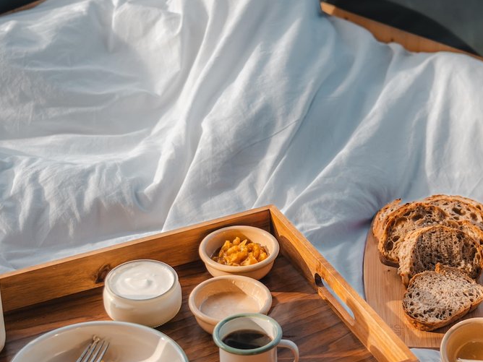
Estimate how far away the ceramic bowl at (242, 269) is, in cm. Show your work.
Edges: (198, 248), (278, 254)
Actual size: about 12.7 cm
Apparent size = sqrt((278 - 198)^2 + (254 - 248)^2) = 80 px
Focal length: about 870 px
Depth = focal length * actual size / apparent size = 870 * 12.7 / 80 = 138.1 cm
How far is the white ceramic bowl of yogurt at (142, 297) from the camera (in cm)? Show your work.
Edges: (102, 293), (182, 293)
Actual size: about 11.4 cm
Apparent size = 182 - 102 = 80 px
Depth = focal length * actual size / apparent size = 870 * 11.4 / 80 = 124.0 cm
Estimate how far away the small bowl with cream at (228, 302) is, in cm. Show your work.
Edges: (191, 313), (267, 287)
Actual size: about 11.7 cm
Apparent size = sqrt((267 - 191)^2 + (313 - 287)^2) = 80 px
Depth = focal length * actual size / apparent size = 870 * 11.7 / 80 = 127.2 cm
